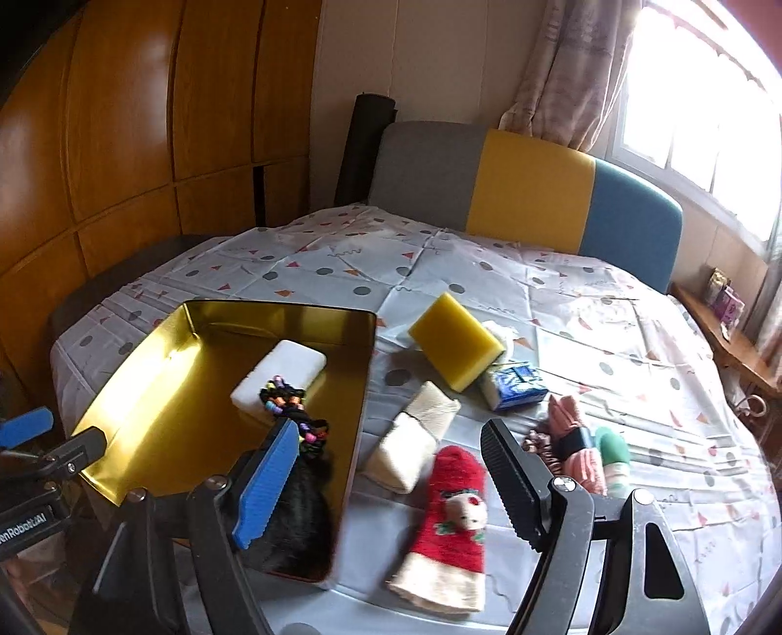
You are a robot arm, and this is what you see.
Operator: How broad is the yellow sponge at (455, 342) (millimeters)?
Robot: Best guess: 69 millimeters.
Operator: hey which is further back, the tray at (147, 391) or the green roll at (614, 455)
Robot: the tray
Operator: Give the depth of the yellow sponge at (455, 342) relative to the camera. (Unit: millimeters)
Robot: 318 millimeters or so.
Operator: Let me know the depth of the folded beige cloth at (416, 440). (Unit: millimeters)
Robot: It's about 238 millimeters away.
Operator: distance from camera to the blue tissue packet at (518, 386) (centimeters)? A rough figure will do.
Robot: Its depth is about 30 centimeters.
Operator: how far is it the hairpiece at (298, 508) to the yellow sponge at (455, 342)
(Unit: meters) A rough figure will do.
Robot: Around 0.23 meters.
